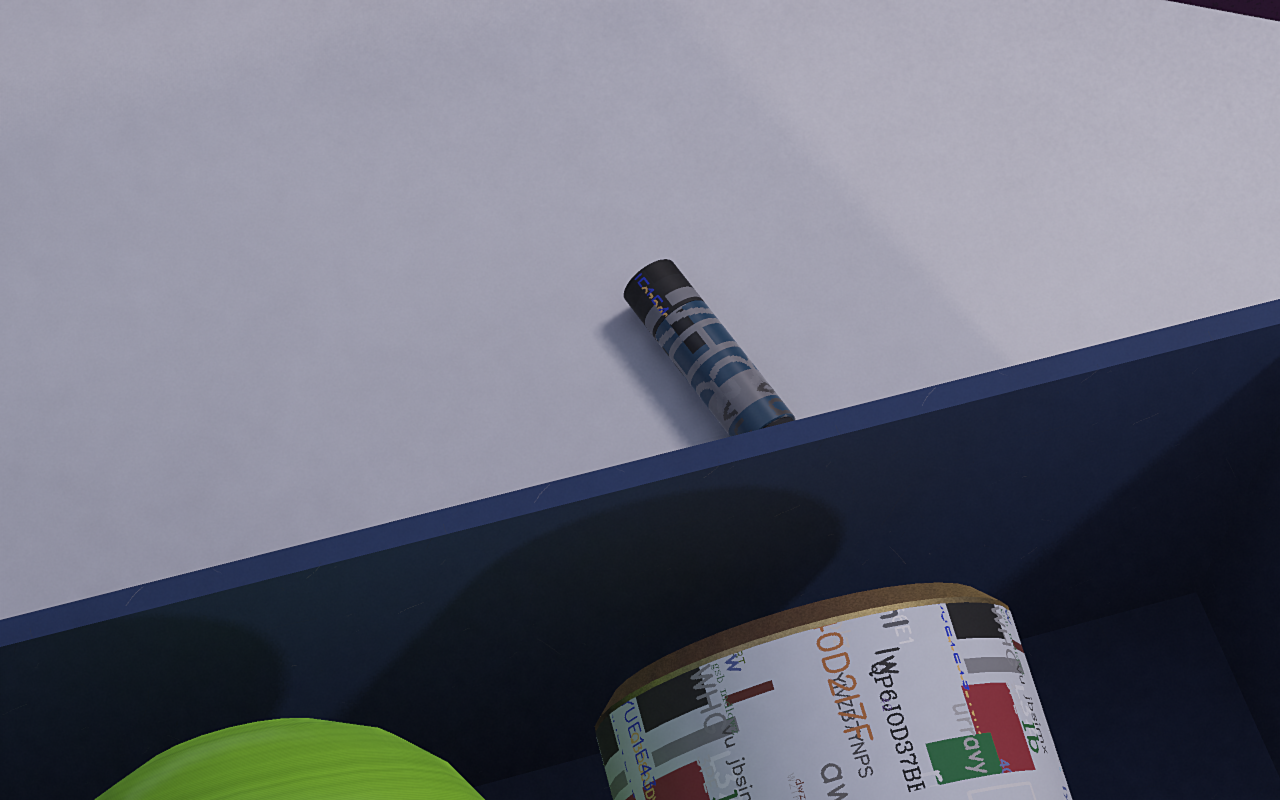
- Which one is closer to the lens, pixel (924,134) or pixel (559,723), in this image? Answer in JSON.
- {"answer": "pixel (559,723)"}
- How far is it from pixel (700,435) over to the battery at pixel (704,350), in centimetres? No need to be exact. Answer in JSON.
- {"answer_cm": 2}
- What's the range from the camera to pixel (790,605), in centimetres? No need to be exact. Answer in JSON.
- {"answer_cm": 49}
- How far from the camera would you say the battery at pixel (704,350) is, in centimetres? No need to be exact. Answer in JSON.
- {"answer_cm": 56}
- Which one is closer up, pixel (755,608) or pixel (700,435)? Answer in JSON.
- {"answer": "pixel (755,608)"}
- How far does the camera sit from pixel (533,386), in centimetres? No need to be exact. Answer in JSON.
- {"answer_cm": 57}
- please estimate depth for pixel (723,431)
(Unit: centimetres) No need to be exact. Answer in JSON.
- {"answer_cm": 57}
